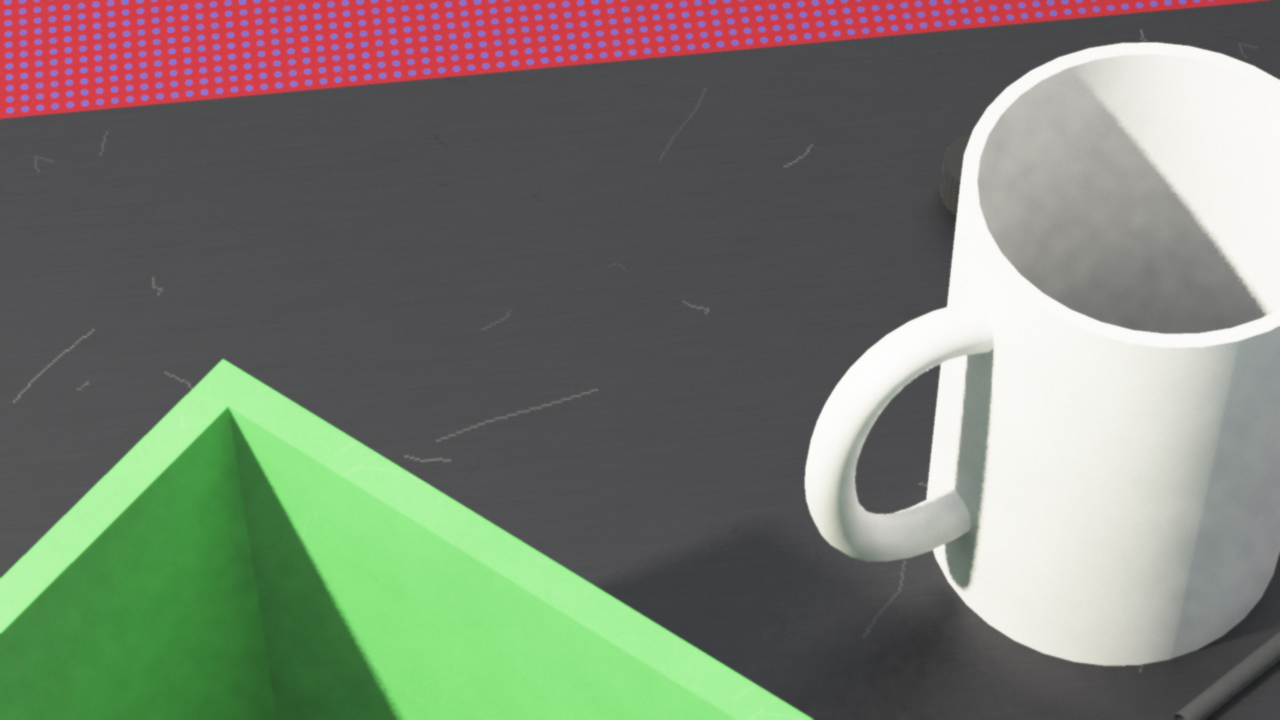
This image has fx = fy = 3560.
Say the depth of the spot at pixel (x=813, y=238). In camera coordinates, the spot at pixel (x=813, y=238) has a depth of 0.825 m.
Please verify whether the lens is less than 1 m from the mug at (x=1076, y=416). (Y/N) Y
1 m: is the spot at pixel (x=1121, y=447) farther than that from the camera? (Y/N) N
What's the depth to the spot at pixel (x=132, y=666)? The distance between the lens and the spot at pixel (x=132, y=666) is 0.665 m.
